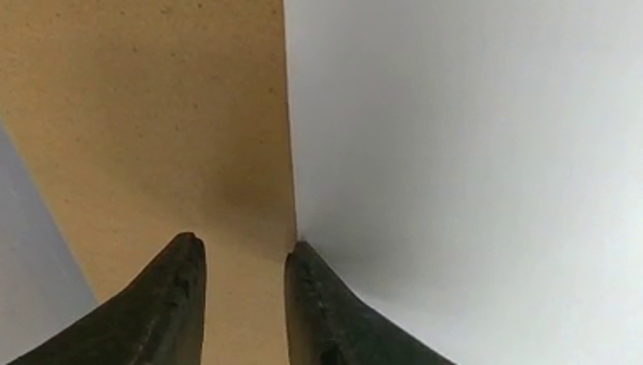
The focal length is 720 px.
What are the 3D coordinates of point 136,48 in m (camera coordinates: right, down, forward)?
(-0.032, -0.023, 0.120)

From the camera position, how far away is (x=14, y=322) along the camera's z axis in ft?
0.607

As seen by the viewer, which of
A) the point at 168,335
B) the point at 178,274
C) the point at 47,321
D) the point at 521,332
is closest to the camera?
the point at 168,335

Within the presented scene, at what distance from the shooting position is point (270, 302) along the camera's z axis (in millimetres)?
165

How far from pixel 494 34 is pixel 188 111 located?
5.6 cm

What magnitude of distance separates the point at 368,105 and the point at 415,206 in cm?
2.3

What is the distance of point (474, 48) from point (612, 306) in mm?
57

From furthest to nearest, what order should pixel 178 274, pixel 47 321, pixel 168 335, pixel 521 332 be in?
1. pixel 47 321
2. pixel 521 332
3. pixel 178 274
4. pixel 168 335

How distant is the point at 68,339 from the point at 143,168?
0.194ft

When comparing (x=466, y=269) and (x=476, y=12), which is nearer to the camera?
(x=476, y=12)

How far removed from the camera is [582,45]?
3.79 inches

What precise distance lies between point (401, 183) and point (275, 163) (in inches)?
0.91

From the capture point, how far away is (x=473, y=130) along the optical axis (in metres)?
0.112

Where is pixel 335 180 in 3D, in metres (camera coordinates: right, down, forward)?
(0.002, 0.000, 0.129)

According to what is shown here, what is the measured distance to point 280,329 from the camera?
17.2cm

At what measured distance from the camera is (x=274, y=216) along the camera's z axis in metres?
0.141

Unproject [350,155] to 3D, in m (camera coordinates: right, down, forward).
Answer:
(0.005, -0.005, 0.123)

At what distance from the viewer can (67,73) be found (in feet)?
0.424

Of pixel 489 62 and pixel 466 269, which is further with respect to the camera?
pixel 466 269

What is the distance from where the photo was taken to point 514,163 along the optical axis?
0.114 metres

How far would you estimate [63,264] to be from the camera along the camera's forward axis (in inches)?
7.76

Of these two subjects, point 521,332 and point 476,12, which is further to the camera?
point 521,332

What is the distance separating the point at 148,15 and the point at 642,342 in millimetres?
105
